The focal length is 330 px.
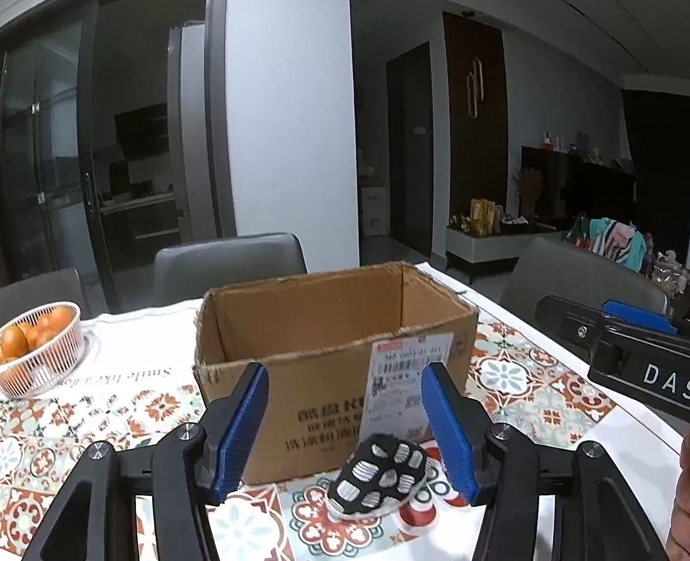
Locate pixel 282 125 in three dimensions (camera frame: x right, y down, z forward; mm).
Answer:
(-276, -685, 1304)

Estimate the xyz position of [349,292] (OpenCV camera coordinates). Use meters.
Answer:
(0.005, 0.013, 0.372)

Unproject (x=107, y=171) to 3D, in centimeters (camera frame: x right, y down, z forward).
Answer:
(-262.2, -122.3, 273.9)

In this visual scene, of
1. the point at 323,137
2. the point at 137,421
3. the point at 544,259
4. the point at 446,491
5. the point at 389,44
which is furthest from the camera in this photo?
the point at 389,44

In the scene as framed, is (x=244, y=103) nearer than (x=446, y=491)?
No

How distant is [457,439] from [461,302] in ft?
0.712

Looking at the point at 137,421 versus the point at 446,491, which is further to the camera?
the point at 137,421

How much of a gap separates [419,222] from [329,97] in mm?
2043

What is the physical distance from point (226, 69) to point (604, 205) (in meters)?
3.935

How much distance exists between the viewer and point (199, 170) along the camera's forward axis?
138.6cm

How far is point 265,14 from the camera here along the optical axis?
3.518 feet

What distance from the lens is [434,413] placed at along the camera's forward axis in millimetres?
100

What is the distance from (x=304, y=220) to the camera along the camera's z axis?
149.0cm

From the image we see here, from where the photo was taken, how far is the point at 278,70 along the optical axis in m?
1.201

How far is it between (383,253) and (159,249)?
7.673 feet

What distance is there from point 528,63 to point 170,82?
120.75 inches

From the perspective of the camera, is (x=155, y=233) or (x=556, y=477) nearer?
(x=556, y=477)

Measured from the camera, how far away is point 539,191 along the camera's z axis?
2.422m

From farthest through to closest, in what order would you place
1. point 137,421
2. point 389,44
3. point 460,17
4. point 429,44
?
point 389,44 > point 429,44 > point 460,17 > point 137,421

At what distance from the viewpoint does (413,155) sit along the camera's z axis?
3.046 meters

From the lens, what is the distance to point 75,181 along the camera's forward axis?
223.7cm

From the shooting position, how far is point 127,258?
289.8 centimetres

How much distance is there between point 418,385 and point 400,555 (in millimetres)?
153
